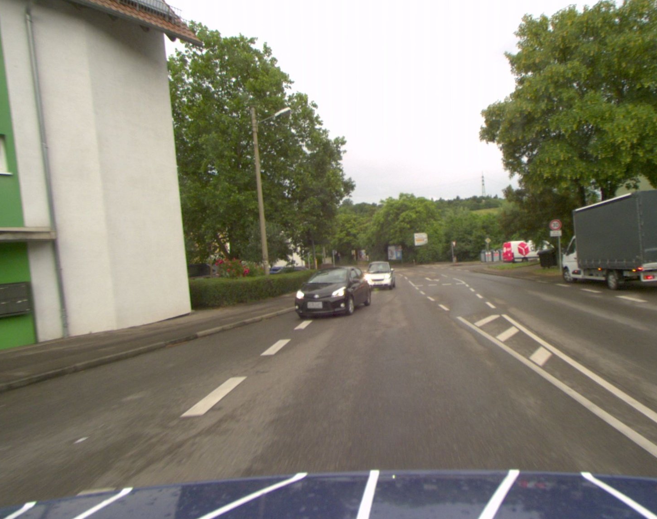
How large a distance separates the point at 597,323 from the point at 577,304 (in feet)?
10.3

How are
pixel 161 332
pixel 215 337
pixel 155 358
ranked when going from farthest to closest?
pixel 161 332 → pixel 215 337 → pixel 155 358

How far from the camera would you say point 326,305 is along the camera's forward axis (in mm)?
12073

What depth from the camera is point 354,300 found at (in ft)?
42.0

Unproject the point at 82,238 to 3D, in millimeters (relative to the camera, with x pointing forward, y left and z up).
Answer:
(11446, 6186, 524)

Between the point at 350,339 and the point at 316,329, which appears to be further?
the point at 316,329

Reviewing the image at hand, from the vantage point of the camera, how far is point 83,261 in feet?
37.5

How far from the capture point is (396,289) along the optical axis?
22656mm

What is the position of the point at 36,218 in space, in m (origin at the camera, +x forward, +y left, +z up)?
(10.81, 6.88, 0.97)

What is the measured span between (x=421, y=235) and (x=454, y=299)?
46430mm

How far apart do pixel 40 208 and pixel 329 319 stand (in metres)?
7.76

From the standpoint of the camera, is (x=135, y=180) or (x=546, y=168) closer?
(x=135, y=180)

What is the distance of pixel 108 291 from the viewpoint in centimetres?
1178

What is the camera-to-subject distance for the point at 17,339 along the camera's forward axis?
10477mm

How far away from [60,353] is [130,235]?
13.4 ft

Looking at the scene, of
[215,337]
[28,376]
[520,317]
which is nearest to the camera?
[28,376]

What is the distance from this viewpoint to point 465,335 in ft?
28.0

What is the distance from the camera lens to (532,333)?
8.24 metres

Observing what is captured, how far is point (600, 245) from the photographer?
14342mm

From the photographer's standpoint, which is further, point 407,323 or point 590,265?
point 590,265

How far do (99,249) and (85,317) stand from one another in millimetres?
1766

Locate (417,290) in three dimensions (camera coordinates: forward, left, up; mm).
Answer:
(20976, -4725, -1601)

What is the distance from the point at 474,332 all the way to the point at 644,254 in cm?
721
